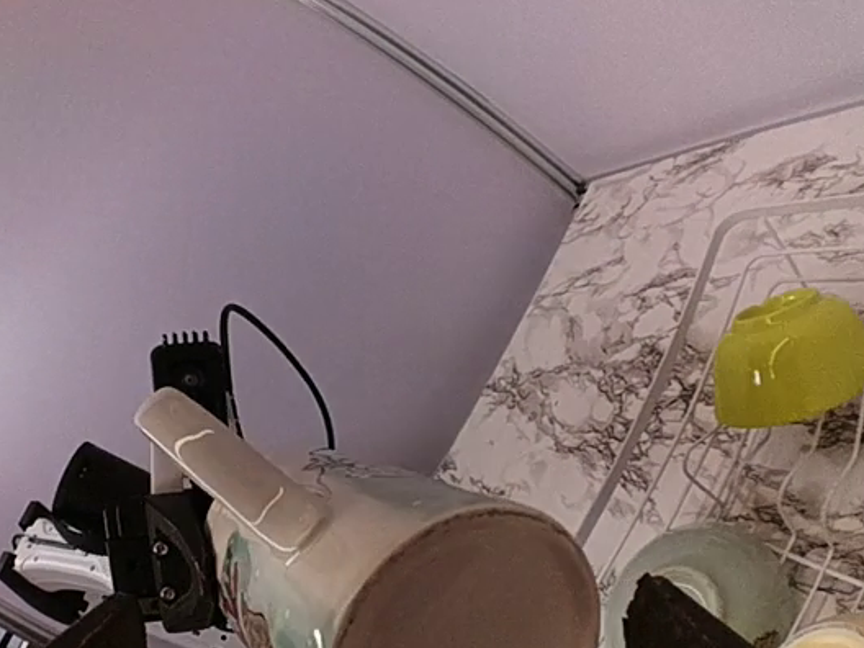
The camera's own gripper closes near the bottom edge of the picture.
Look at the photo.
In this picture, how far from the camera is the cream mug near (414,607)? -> 4.0 in
